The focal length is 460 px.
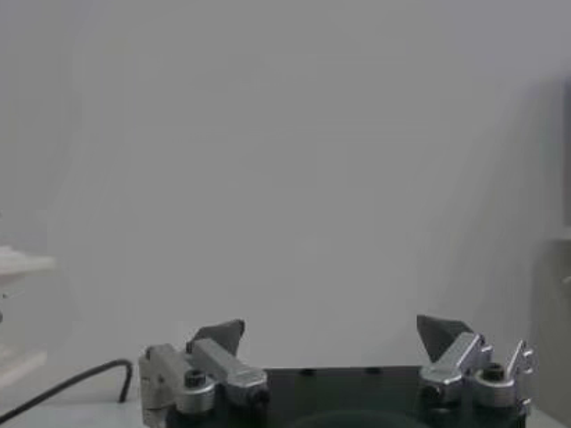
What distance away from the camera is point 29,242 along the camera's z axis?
56.8cm

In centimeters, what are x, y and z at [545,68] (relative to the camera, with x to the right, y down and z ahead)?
(37.2, -20.8, 63.1)

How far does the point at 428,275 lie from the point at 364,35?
0.333m

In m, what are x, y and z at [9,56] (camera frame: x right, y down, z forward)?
(-0.330, -0.188, 0.576)

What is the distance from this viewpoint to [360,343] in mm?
589

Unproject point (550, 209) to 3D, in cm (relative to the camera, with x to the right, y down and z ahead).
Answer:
(37.6, -0.7, 62.0)

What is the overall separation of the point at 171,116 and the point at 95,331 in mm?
280

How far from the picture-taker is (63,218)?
1.876ft

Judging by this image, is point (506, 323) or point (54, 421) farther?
point (506, 323)

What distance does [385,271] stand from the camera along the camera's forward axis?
598mm

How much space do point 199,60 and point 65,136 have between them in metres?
0.187

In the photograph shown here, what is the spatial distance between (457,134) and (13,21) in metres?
0.576

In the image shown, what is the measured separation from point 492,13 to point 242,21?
34.8cm

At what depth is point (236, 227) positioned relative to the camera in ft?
1.922

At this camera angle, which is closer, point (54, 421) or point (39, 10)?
point (54, 421)

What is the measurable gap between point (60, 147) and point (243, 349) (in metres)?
0.332

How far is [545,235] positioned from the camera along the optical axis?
0.617 m

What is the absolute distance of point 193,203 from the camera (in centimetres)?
58.3

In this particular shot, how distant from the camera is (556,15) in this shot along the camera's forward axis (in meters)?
0.637

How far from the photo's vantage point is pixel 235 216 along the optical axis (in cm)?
58.6
